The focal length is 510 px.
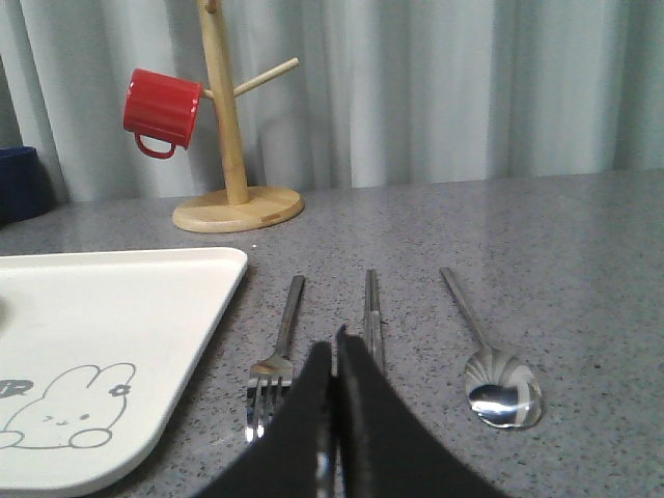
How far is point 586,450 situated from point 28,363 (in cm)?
31.6

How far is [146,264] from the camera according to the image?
1.502 ft

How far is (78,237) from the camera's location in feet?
1.794

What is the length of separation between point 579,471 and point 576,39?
53.5 centimetres

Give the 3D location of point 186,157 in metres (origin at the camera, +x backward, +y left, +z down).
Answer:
(-0.672, 0.187, -0.105)

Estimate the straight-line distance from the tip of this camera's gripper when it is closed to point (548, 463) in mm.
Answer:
155

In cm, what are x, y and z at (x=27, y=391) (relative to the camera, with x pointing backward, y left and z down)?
(-29.4, 17.2, 8.8)

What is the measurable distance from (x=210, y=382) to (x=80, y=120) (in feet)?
1.678

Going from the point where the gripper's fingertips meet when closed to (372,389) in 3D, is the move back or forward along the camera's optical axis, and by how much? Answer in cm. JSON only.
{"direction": "back", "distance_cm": 2.8}

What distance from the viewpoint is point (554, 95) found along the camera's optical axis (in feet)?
2.056

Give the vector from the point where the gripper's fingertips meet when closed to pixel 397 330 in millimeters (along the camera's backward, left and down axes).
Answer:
(-216, -42, 29)

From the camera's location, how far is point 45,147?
67.5 centimetres

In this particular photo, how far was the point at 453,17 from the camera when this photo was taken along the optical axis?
59.5 centimetres

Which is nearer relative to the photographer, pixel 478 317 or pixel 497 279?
pixel 478 317

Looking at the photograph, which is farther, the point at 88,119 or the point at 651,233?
the point at 88,119

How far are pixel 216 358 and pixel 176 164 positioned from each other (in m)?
0.424

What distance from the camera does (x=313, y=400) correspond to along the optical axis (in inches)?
3.37

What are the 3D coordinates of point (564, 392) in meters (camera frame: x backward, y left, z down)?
(-0.265, -0.121, 0.080)

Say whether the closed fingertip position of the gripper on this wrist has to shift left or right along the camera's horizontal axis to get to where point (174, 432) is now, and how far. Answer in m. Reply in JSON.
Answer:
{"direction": "left", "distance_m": 0.080}

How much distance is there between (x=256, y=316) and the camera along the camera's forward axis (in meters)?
0.361

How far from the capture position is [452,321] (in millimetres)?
339

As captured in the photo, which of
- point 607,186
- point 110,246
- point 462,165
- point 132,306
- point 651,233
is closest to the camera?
point 132,306

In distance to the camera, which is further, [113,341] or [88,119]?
[88,119]

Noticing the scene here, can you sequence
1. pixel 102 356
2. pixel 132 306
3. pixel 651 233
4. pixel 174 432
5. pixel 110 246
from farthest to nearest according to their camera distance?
pixel 110 246 → pixel 651 233 → pixel 132 306 → pixel 102 356 → pixel 174 432

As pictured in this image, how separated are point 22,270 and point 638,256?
1.731ft

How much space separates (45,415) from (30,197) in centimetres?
43.9

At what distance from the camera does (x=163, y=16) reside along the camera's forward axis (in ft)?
1.970
